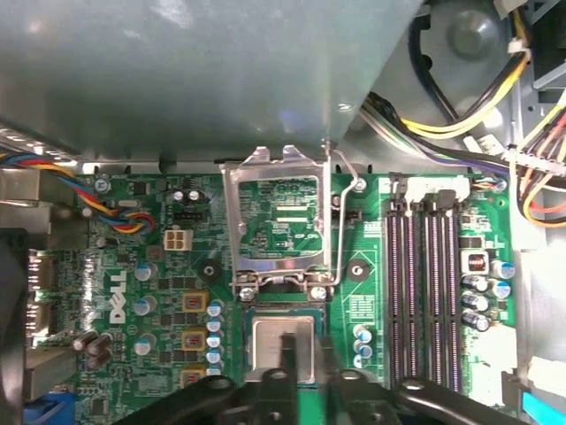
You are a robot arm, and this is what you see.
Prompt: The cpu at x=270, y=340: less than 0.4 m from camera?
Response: yes

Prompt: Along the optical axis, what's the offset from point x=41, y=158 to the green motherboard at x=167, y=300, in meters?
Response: 0.070

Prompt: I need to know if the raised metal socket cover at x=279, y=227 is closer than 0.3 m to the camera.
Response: yes

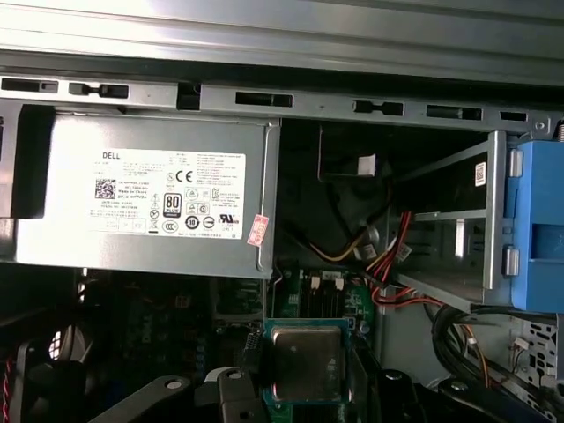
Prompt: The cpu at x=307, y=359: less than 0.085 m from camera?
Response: no

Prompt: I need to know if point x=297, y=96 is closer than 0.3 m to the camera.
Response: yes

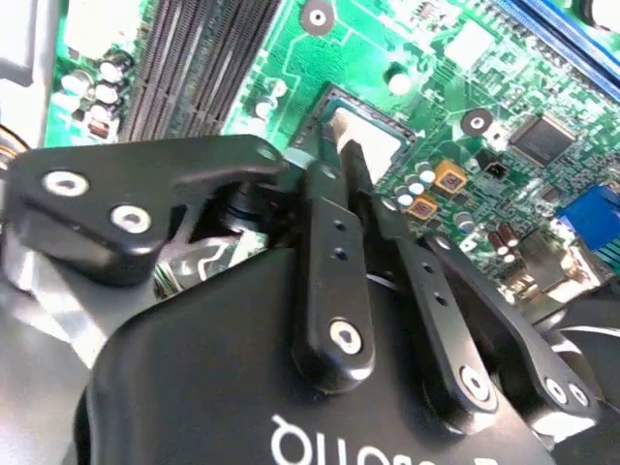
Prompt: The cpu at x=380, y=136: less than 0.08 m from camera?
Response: no

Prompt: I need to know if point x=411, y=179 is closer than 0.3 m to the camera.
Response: yes

